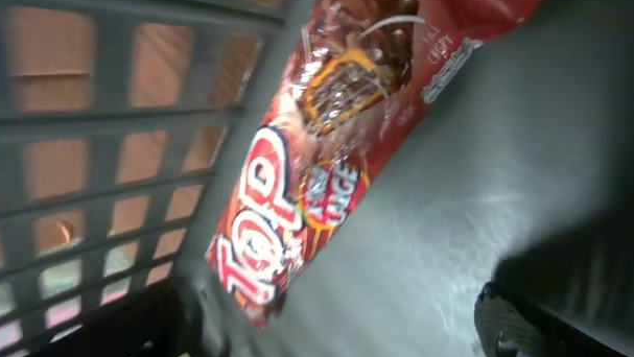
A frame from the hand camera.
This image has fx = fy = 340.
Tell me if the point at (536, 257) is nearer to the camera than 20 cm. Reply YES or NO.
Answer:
YES
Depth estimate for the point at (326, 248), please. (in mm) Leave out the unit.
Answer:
142
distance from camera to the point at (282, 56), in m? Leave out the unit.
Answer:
0.114
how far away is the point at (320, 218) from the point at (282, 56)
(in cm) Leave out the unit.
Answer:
5.8
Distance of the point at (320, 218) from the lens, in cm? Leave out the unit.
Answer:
12.5
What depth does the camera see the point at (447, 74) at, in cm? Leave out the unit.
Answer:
8.7
